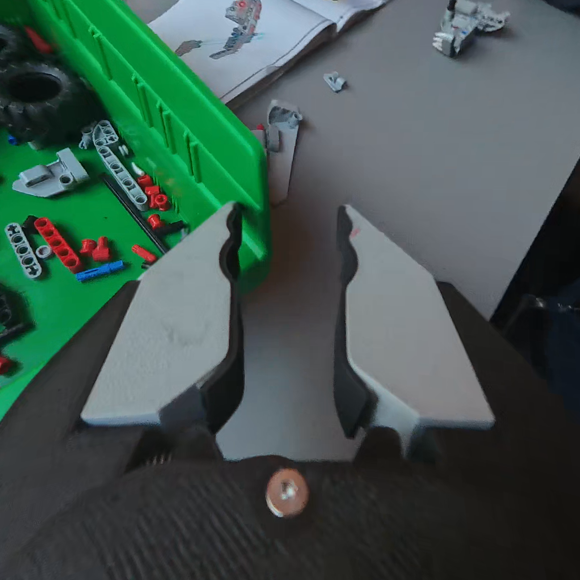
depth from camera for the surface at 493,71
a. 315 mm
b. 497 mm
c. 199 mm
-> a
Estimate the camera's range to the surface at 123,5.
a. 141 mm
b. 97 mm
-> a
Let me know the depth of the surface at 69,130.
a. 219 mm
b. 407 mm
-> a
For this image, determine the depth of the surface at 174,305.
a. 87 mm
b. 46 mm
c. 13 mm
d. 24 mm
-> a
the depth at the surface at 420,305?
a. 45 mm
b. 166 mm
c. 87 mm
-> c
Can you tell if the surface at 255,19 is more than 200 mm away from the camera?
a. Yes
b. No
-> a
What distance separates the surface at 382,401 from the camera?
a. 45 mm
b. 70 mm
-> b
